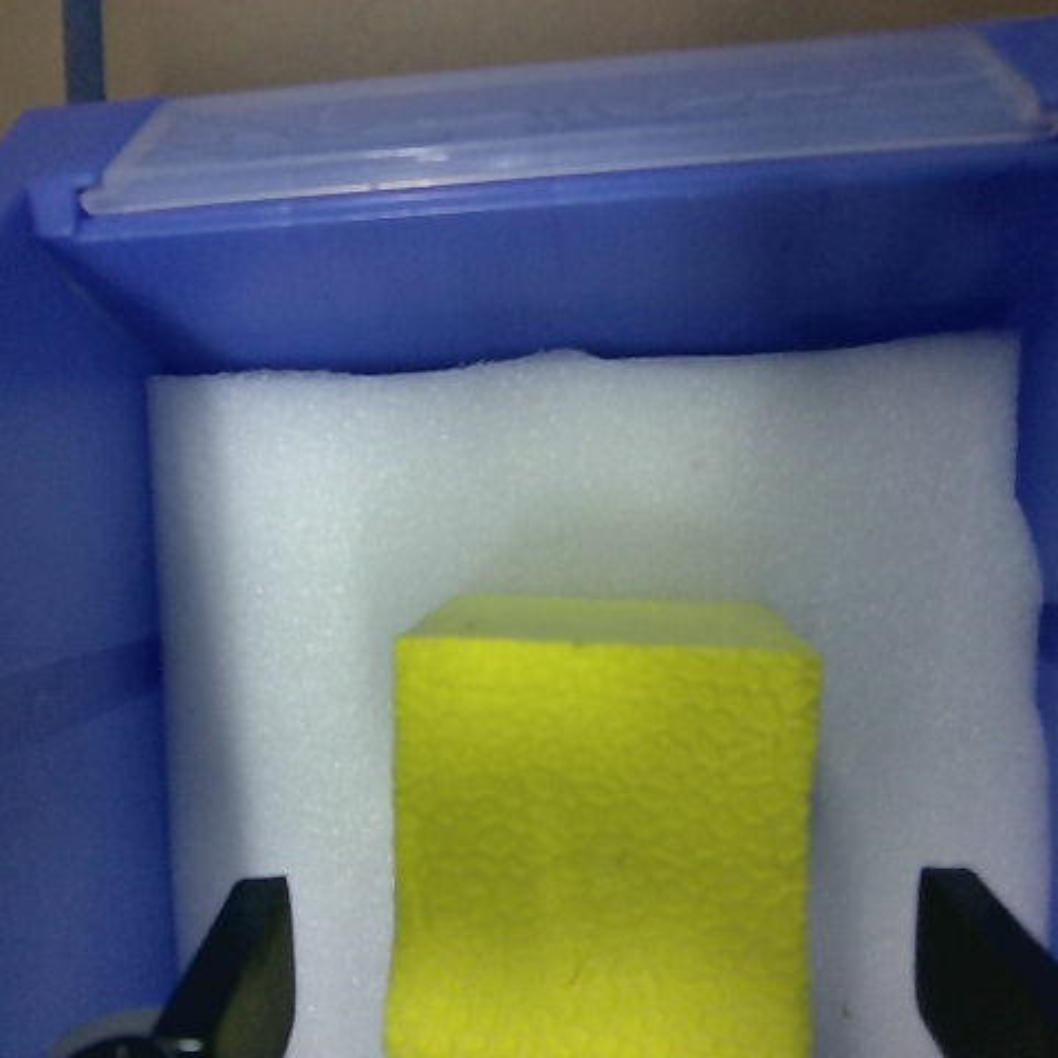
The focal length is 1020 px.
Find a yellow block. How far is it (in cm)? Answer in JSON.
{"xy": [600, 827], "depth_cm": 14.6}
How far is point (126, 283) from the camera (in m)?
0.174
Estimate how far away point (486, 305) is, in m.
0.184
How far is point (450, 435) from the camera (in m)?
0.198
